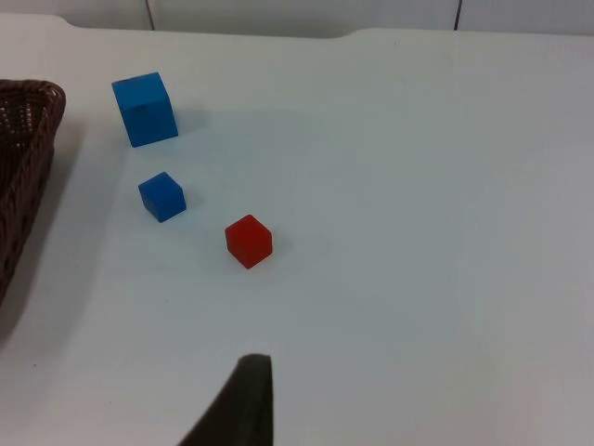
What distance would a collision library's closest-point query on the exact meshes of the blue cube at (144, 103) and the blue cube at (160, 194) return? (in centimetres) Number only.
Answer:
8.5
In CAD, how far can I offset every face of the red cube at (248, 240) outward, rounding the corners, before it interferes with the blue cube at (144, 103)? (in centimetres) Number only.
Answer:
16.8
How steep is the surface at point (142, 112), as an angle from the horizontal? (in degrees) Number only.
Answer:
88
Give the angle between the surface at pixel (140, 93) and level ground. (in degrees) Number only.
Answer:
0
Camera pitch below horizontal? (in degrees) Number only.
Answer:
48
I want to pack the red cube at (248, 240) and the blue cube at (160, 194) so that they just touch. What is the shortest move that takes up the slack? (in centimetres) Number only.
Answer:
6.7
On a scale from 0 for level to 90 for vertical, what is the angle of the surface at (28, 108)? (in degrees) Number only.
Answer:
68
